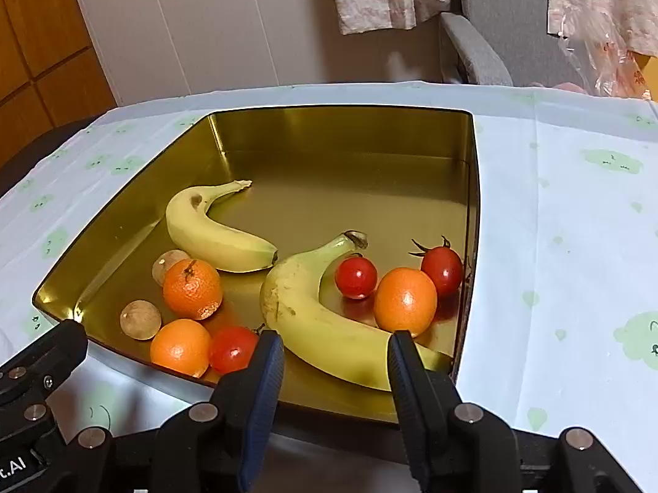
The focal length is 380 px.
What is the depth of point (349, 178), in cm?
33.8
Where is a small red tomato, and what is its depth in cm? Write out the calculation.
Location: (354, 275)
Edges: (338, 288), (374, 266)
Apparent size = sqrt((374 - 338)^2 + (288 - 266)^2) = 42 px
Real size ≈ 2.6 cm
Distance from the camera = focal length * real size / apparent size = 380 * 2.6 / 42 = 23.5 cm
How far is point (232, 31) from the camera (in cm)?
121.4
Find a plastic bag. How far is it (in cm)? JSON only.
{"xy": [594, 47], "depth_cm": 55.6}
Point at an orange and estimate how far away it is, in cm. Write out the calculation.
Location: (405, 300)
Edges: (375, 295), (436, 306)
Apparent size = sqrt((436 - 375)^2 + (306 - 295)^2) = 62 px
Real size ≈ 3.4 cm
Distance from the camera = focal length * real size / apparent size = 380 * 3.4 / 62 = 20.8 cm
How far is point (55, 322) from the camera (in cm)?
19.9
